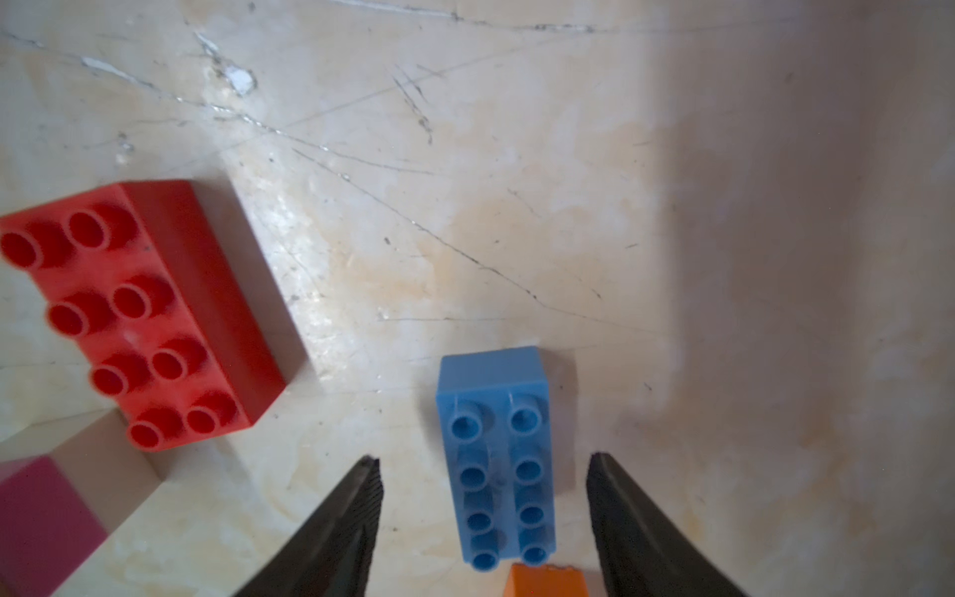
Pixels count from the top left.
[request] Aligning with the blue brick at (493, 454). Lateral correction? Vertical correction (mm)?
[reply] 3 right and 3 up
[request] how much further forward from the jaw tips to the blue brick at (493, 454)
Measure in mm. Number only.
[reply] 7
